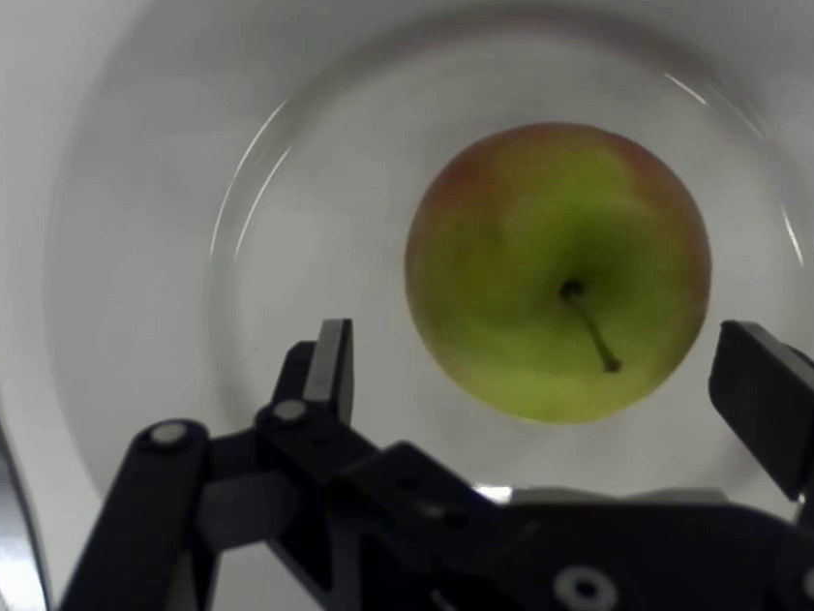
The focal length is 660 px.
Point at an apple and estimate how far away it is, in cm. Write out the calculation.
Position in the image: (559, 263)
Endpoints: (405, 274), (709, 274)
Span in pixels = 709 − 405 = 304 px
Actual span ≈ 6.4 cm
Depth = focal length × actual span / span in pixels = 660 × 6.4 / 304 = 13.9 cm
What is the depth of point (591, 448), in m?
0.208
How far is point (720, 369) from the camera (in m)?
0.155
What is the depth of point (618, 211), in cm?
13.0
